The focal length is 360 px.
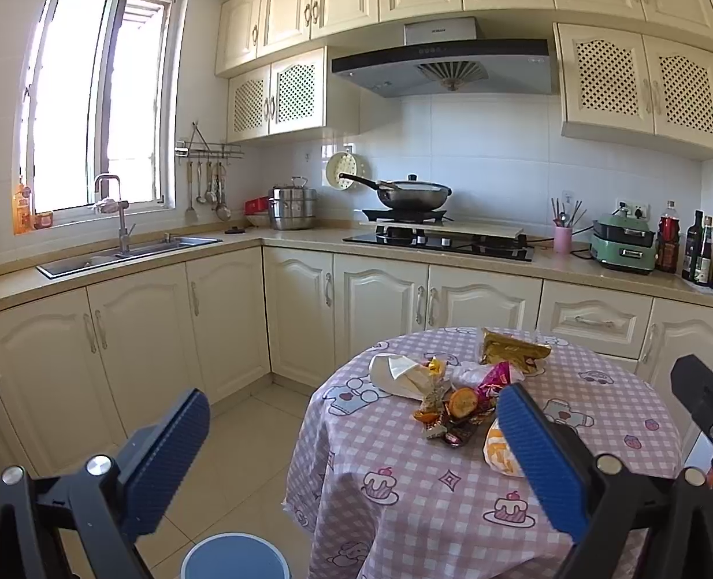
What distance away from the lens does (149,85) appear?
156.9 centimetres

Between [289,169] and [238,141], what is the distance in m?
0.38

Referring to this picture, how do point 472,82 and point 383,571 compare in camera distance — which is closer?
point 383,571

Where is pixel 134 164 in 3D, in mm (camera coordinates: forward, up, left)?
(1632, 705, 1248)

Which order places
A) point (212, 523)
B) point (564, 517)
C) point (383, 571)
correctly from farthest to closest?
1. point (212, 523)
2. point (383, 571)
3. point (564, 517)

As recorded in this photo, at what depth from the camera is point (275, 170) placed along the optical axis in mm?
2220

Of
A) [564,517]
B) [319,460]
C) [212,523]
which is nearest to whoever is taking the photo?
[564,517]

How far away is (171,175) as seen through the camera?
1.73 meters

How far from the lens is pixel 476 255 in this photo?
4.053 feet

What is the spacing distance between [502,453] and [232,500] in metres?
1.09

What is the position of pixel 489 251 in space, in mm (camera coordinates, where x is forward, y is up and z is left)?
(1304, 148, -514)

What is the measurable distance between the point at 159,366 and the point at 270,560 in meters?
0.88

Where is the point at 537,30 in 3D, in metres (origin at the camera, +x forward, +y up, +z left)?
(1.053, 1.085, -0.762)

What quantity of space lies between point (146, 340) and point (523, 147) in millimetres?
1821

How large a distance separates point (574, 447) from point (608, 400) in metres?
0.54

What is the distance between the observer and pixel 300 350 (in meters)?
1.67

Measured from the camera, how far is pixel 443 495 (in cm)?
32.0

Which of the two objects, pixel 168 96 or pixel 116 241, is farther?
pixel 168 96

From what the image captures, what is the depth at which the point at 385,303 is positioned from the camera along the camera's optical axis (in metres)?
1.37

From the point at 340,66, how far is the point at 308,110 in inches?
15.21

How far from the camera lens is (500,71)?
116.6cm

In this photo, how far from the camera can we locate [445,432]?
41.3 centimetres

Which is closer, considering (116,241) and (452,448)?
(452,448)
